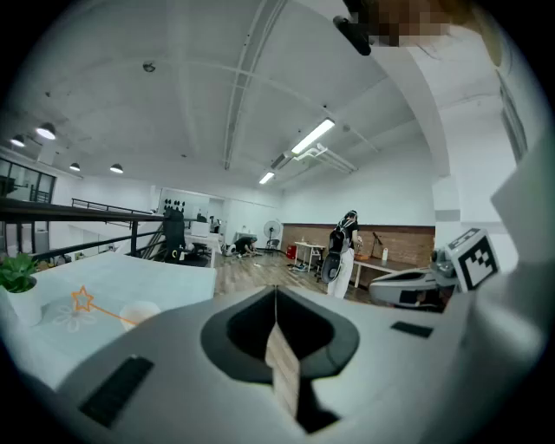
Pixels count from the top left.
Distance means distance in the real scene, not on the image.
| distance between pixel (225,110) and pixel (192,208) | 4.47 metres |
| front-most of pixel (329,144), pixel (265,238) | Pixel (329,144) |
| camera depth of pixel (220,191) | 5.01 metres |
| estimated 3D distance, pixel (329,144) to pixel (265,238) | 4.19 metres |
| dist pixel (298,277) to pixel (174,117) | 5.00 metres |
